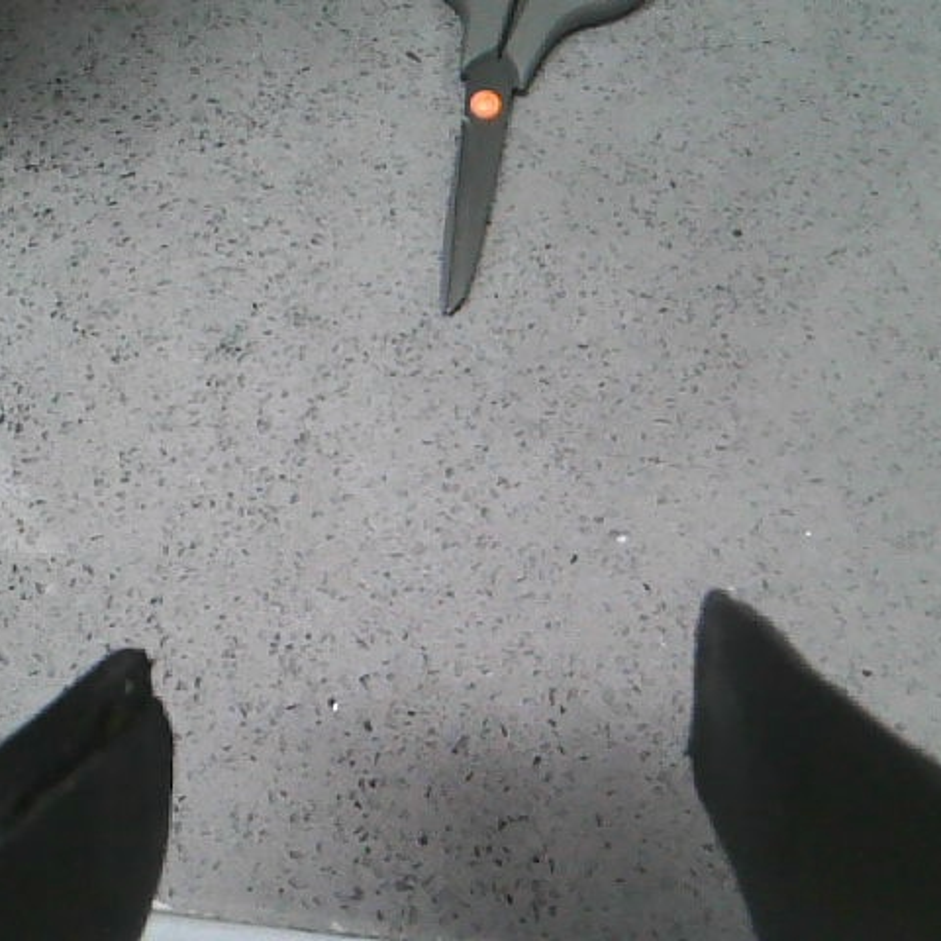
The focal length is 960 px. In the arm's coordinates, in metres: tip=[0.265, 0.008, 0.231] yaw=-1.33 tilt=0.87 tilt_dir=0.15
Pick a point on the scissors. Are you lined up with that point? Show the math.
Scissors: pixel (508, 34)
Where the gripper would land if lowered vertically: (390, 846)
Gap right in the image ~ 0.040 m
Gap up in the image ~ 0.261 m
Image right, in the arm's axes = (cos(yaw), sin(yaw)) = (cos(-1.33), sin(-1.33)) = (0.238, -0.971)
Image up, in the arm's axes = (-sin(yaw), cos(yaw)) = (0.971, 0.238)
Move = gap right * image right + gap up * image up = 0.040 * (0.238, -0.971) + 0.261 * (0.971, 0.238) = (0.263, 0.023) m
Target = tip + move = (0.265, 0.008) + (0.263, 0.023) = (0.528, 0.031) m
Distance to move = sqrt(0.263**2 + 0.023**2) = 0.264 m
Lined up (within 0.02 m)? 0.264 >= 0.02, so no
